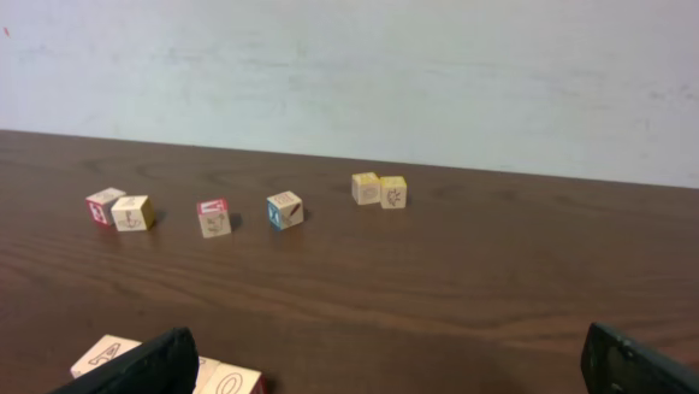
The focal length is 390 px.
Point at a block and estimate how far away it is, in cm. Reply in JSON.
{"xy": [100, 203], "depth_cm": 42.3}
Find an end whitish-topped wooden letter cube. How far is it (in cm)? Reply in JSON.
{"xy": [132, 211], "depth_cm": 41.8}
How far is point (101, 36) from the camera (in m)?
0.577
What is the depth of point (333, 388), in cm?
27.0
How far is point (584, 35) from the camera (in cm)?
47.2
